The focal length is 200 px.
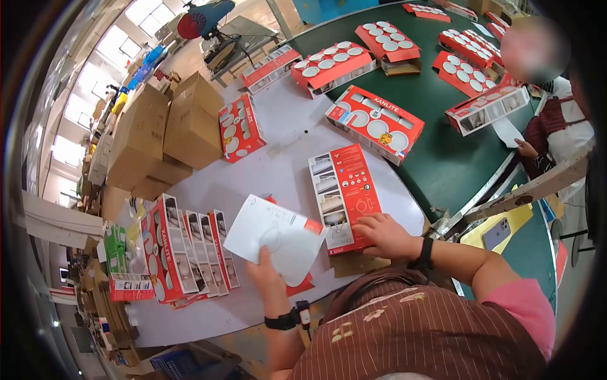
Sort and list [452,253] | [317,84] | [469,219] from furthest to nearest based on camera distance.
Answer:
[317,84]
[469,219]
[452,253]

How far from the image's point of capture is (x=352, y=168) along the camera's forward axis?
0.586m

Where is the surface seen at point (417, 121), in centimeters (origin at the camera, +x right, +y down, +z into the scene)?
(39.0, -25.5, 55.3)

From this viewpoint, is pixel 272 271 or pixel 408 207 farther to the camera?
pixel 408 207

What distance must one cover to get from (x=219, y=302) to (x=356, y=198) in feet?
2.204

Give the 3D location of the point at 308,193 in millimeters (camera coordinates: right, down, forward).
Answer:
(13, -9, 664)

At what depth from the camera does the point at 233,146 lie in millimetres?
759

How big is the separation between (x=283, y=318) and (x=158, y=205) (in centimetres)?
49.1

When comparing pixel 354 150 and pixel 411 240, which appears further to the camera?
pixel 354 150

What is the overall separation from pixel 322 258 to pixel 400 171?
38.8 centimetres

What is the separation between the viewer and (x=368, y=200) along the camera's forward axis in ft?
1.797

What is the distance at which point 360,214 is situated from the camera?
544 millimetres

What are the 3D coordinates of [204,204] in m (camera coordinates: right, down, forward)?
(-0.481, 0.042, 0.849)

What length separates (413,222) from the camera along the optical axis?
0.548 m

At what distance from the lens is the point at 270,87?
0.869 m

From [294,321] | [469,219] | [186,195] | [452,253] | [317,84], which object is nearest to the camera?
[452,253]

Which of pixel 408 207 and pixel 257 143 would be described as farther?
pixel 257 143

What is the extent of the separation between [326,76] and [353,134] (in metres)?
0.285

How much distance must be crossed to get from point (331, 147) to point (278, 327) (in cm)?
59.6

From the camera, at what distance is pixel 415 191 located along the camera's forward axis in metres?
0.564

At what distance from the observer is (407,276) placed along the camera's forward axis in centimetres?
35.3

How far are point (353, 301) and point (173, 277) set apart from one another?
0.463 meters

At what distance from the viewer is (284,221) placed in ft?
1.424
